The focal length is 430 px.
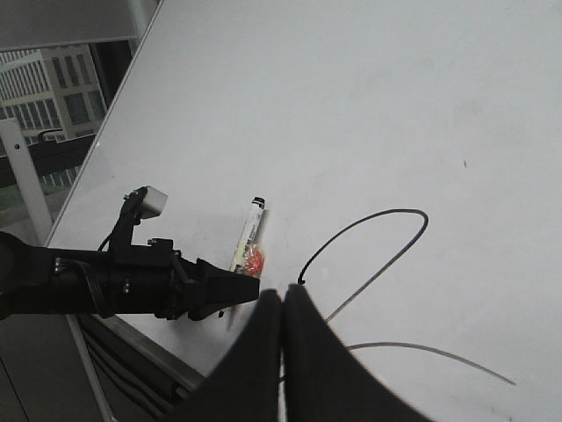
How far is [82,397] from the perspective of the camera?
103.3 cm

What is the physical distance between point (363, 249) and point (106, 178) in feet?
1.955

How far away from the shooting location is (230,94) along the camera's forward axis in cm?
65.0

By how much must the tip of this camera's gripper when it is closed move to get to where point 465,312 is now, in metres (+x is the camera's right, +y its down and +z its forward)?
(0.133, 0.050, 0.203)

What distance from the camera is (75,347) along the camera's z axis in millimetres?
1008

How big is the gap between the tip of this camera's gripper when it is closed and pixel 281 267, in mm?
341

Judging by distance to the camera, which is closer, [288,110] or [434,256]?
[434,256]

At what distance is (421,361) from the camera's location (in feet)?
1.076

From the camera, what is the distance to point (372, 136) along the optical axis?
0.444m

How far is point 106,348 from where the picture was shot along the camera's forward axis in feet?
2.667

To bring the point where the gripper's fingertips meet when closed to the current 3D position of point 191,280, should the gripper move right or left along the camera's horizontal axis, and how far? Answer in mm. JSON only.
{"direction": "left", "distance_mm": 81}

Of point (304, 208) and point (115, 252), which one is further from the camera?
point (304, 208)

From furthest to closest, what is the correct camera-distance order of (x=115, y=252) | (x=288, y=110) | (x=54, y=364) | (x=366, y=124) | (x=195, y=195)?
(x=54, y=364), (x=195, y=195), (x=288, y=110), (x=366, y=124), (x=115, y=252)

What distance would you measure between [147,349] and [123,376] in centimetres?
31.3

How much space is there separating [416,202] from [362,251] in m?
0.066

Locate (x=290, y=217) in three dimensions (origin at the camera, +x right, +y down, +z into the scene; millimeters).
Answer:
(6, 17, 476)

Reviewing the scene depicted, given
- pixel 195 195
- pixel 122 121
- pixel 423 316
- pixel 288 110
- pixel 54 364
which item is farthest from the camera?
pixel 54 364

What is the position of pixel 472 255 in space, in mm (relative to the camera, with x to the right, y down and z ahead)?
(145, 41, 333)

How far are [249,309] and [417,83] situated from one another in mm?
291

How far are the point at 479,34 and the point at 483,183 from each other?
15.6 centimetres

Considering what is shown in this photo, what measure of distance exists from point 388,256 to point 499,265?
9.0cm

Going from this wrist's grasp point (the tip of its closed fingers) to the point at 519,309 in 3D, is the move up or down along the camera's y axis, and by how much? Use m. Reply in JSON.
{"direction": "down", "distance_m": 0.043}

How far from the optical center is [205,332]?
490 millimetres

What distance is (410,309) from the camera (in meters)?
0.349

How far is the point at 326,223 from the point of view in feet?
1.444

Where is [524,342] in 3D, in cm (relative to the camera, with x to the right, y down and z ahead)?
(16.0, 9.4, 29.0)

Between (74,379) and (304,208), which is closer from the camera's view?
(304,208)
